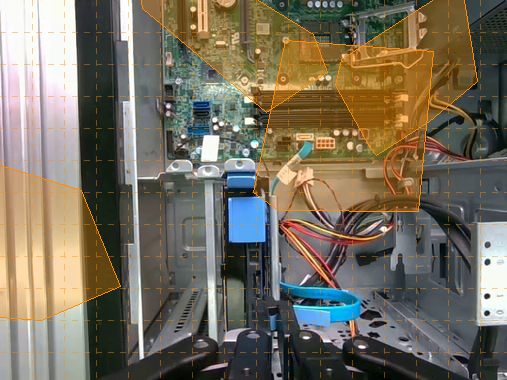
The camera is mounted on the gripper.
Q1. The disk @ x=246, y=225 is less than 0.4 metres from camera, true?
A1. Yes

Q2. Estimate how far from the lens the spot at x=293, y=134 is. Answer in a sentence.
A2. The range from the camera to the spot at x=293, y=134 is 0.316 metres.

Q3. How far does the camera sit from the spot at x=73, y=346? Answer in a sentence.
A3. The spot at x=73, y=346 has a depth from the camera of 0.339 metres.

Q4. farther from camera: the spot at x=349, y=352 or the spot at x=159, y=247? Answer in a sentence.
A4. Between the spot at x=349, y=352 and the spot at x=159, y=247, the more distant from the lens is the spot at x=159, y=247.

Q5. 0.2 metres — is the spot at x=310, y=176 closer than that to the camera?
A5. No

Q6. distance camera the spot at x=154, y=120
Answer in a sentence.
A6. As far as I can tell, the spot at x=154, y=120 is 0.284 metres from the camera.

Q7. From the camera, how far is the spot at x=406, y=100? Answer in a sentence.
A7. Measured from the camera, the spot at x=406, y=100 is 0.304 metres away.

